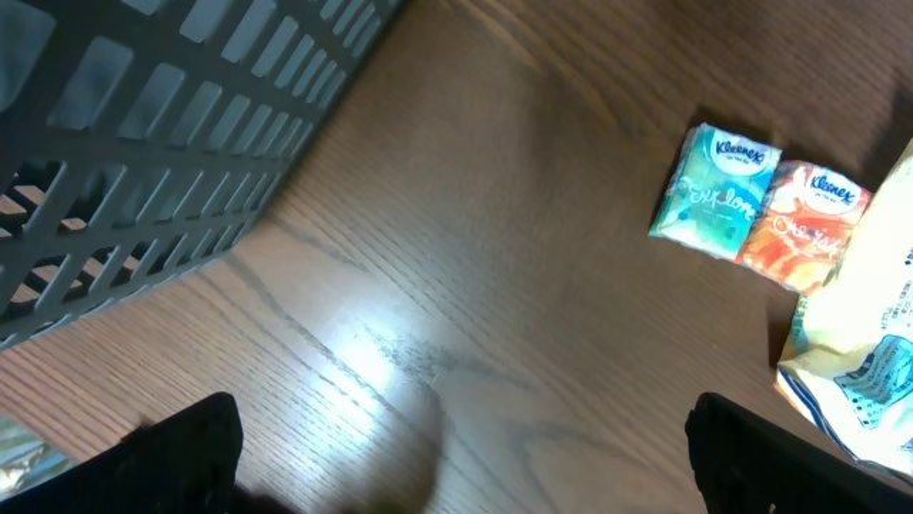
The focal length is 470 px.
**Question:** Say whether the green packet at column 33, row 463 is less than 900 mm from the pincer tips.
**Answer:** Yes

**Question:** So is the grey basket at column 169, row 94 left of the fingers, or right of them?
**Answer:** Left, no doubt.

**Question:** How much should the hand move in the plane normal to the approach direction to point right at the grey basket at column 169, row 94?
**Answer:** Move the gripper 9.5 cm left and 5.4 cm up.

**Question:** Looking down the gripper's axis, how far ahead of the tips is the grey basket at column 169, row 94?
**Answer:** 8.9 cm from the fingertips.

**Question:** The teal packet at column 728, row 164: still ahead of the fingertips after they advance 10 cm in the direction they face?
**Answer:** Yes

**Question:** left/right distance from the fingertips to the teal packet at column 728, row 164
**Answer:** Just about 16.5 cm right.

